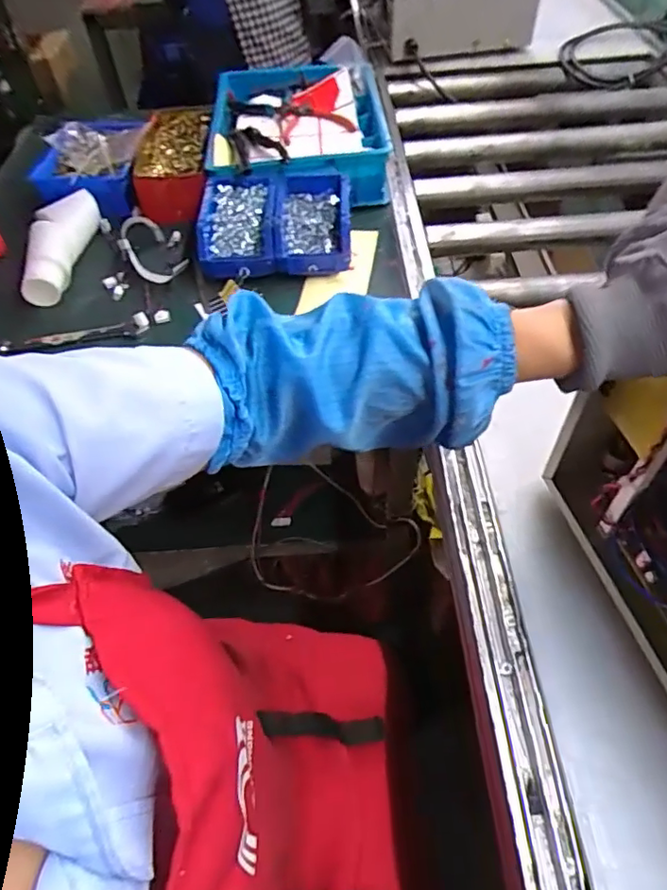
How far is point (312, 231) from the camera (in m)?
0.759
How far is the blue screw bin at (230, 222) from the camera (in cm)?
78.8
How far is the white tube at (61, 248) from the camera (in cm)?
78.7
